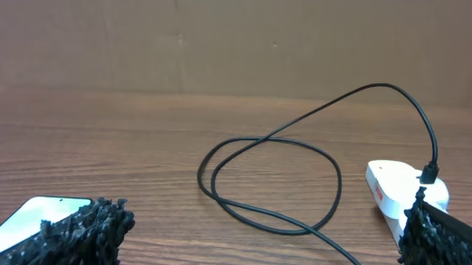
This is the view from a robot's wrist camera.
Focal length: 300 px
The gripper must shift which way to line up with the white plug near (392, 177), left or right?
right
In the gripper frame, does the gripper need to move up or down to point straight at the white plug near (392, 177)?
down
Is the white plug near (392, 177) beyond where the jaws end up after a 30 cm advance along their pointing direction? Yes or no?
no
